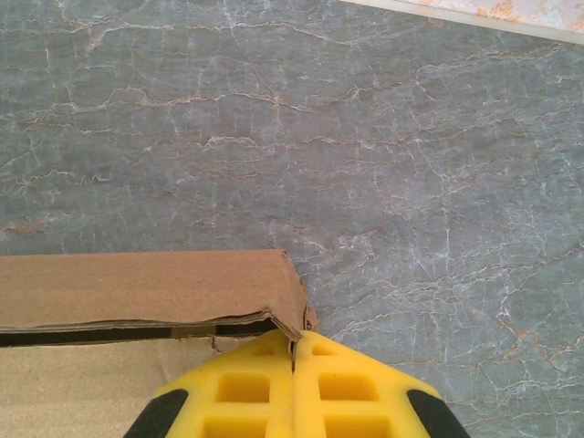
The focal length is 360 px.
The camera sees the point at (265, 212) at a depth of 0.281 m.
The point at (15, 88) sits 0.296 m from the camera.
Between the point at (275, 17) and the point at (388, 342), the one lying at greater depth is the point at (275, 17).
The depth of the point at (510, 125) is 0.300 m.
